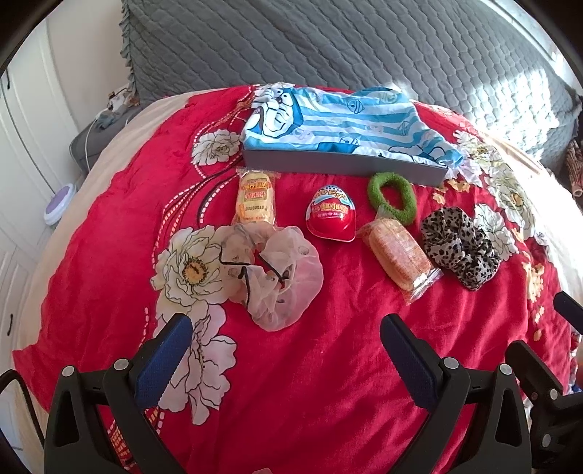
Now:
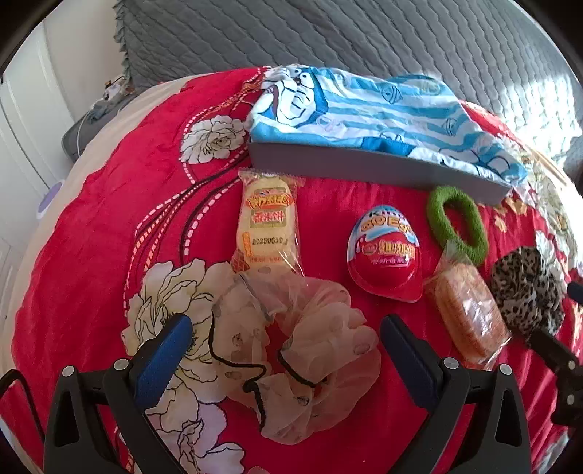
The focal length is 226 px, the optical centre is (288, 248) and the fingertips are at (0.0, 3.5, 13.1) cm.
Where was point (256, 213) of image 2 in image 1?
[248, 193]
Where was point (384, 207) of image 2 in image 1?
[329, 184]
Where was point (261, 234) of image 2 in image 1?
[251, 204]
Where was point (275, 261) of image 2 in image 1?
[259, 219]
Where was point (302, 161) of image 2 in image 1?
[279, 161]
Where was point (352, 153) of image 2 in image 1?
[311, 154]
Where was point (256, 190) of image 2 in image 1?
[248, 180]
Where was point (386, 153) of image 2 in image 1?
[335, 152]
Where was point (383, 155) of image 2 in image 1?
[333, 154]
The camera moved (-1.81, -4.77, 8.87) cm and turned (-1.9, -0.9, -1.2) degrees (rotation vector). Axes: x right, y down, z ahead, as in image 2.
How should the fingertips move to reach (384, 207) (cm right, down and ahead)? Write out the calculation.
Match in image 1: (329, 184)
Lens distortion: too large to triangulate
Depth by eye ≈ 14.4 cm
Right of the camera ≈ 6.6 cm
Down from the camera ≈ -2.9 cm
From the fingertips = (right, down, depth) − fingertips = (6.6, -2.9, 14.4) − (0.0, 3.5, 13.1) = (6.6, -6.4, 1.3) cm
Between the fingers? no
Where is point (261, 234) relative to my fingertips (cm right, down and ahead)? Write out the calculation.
Match in image 1: (251, 204)
Lens distortion: too large to triangulate
Depth by eye ≈ 15.6 cm
Right of the camera = (x − centre x) × depth ÷ focal length = (261 − 288) × 15.6 ÷ 226 = -1.9 cm
Down from the camera = (y − centre y) × depth ÷ focal length = (234 − 248) × 15.6 ÷ 226 = -1.0 cm
From the fingertips = (right, down, depth) − fingertips = (-1.9, -1.0, 15.6) − (0.0, 3.5, 13.1) = (-1.9, -4.5, 2.5) cm
Between the fingers? no
